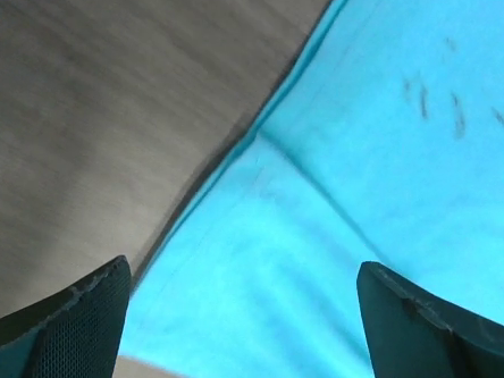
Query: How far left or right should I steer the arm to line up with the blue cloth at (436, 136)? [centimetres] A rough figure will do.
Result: Close to 9 cm to the right.
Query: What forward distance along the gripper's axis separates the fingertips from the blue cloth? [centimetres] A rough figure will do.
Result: About 9 cm along the axis.
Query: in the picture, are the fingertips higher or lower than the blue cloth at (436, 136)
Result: The fingertips are lower in the picture.
